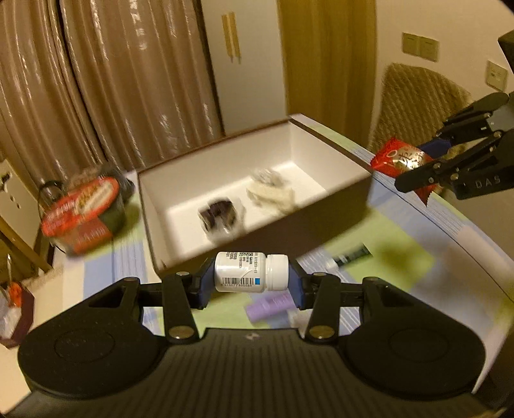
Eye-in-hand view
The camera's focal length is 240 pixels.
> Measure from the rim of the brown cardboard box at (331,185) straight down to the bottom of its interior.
4 inches
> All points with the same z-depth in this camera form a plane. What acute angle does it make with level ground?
46°
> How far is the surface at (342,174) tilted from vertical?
0°
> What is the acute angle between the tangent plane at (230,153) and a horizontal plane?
88°
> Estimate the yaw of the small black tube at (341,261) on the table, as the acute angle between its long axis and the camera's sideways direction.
22°
